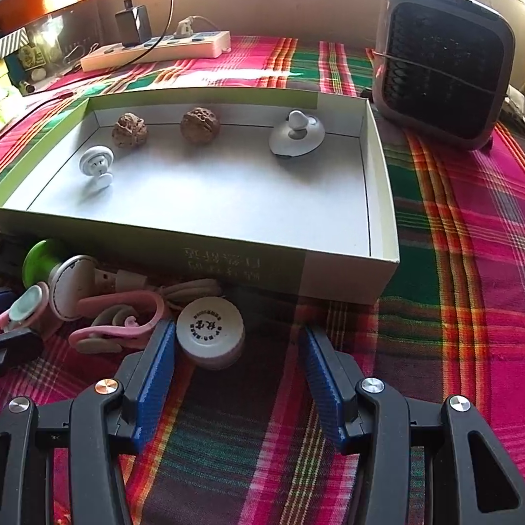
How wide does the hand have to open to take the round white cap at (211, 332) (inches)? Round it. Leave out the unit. 1
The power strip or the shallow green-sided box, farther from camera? power strip
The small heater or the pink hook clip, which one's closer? pink hook clip
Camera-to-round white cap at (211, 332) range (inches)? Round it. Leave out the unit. 4
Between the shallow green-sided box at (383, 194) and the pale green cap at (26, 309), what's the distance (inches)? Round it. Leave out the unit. 7
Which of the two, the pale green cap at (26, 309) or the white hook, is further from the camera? white hook
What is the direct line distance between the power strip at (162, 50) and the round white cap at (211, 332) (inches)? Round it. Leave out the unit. 17
